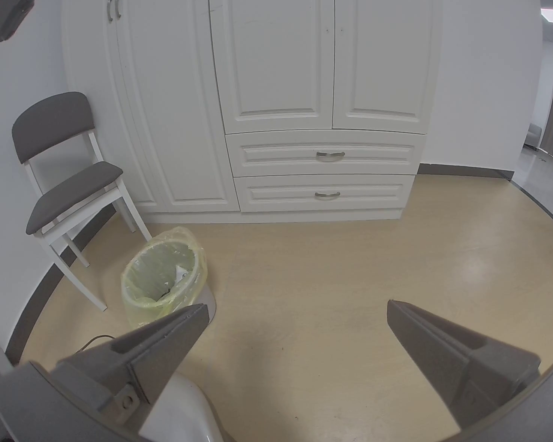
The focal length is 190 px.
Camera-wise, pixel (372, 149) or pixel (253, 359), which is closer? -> pixel (253, 359)
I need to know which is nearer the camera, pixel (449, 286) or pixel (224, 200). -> pixel (449, 286)
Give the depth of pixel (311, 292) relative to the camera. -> 64.6 cm
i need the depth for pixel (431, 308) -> 51.3 cm
